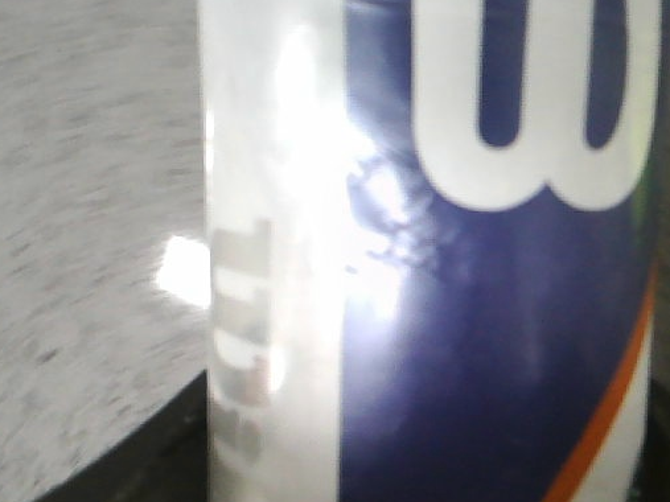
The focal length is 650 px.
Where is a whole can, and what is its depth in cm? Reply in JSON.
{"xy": [432, 99], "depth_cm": 7.5}
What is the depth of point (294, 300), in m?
0.08
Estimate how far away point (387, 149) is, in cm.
7.6
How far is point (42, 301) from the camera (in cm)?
21.4
